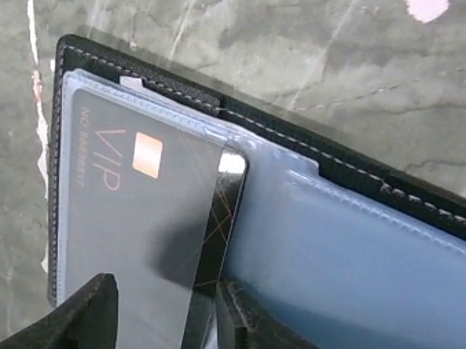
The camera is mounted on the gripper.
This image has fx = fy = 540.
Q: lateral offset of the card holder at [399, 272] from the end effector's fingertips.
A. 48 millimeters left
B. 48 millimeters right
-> B
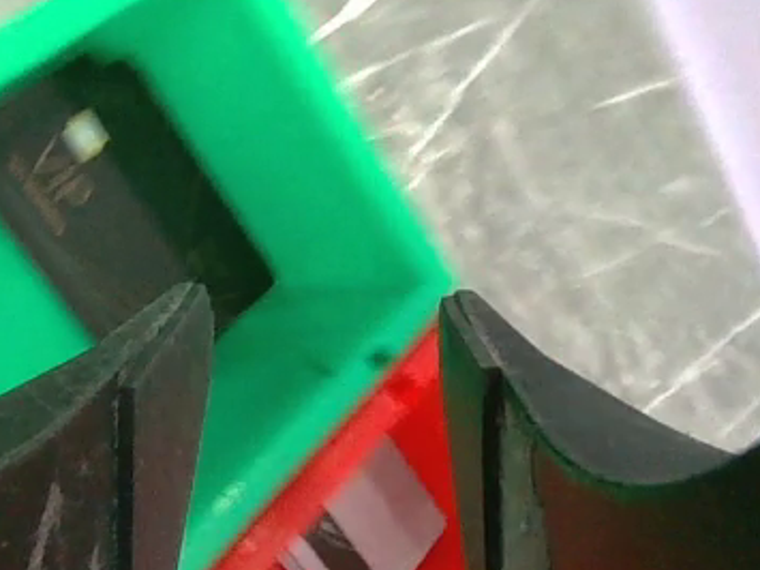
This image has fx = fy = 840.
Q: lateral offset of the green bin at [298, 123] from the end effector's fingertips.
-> 12 millimeters left
